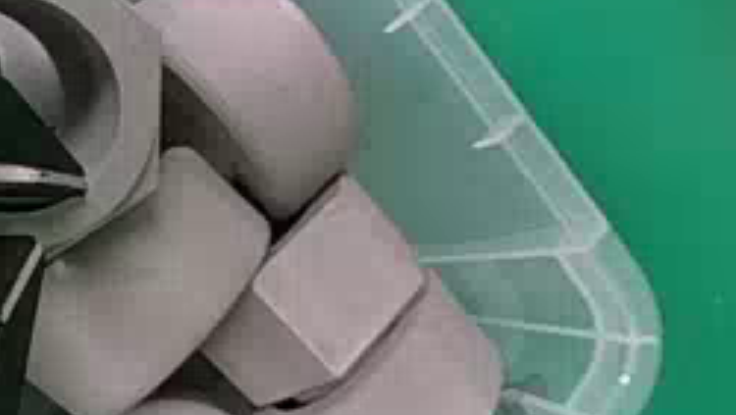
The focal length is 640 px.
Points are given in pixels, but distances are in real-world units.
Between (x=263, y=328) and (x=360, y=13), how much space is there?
11.3 cm

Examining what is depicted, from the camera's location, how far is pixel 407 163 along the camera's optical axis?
250mm

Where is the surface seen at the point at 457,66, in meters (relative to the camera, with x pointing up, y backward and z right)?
(0.044, -0.200, 0.028)

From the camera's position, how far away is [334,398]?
0.741 feet

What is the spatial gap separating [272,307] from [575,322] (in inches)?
4.44

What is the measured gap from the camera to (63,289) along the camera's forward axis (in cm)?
18.8

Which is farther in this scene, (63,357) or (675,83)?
(675,83)

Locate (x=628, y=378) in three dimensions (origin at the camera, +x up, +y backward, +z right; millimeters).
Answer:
(-58, -217, 88)

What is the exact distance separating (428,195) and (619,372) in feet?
0.31

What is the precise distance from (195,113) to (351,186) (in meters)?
0.07

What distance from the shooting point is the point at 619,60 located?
42.3 centimetres

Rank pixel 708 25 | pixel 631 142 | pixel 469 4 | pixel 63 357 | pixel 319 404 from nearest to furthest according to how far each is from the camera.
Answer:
pixel 63 357 < pixel 319 404 < pixel 469 4 < pixel 631 142 < pixel 708 25

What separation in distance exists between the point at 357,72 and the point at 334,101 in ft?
0.05

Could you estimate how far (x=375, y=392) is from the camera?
0.733 ft

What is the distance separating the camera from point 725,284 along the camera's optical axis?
0.44 metres

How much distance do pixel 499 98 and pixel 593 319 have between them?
0.292 ft

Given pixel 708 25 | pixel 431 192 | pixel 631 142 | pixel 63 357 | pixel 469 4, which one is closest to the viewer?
pixel 63 357

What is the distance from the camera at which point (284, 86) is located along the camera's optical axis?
21.4 centimetres

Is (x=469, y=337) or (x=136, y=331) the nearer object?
(x=136, y=331)

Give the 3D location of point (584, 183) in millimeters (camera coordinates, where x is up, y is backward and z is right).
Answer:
(14, -403, 134)

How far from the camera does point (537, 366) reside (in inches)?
9.77

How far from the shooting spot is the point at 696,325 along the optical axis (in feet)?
1.41
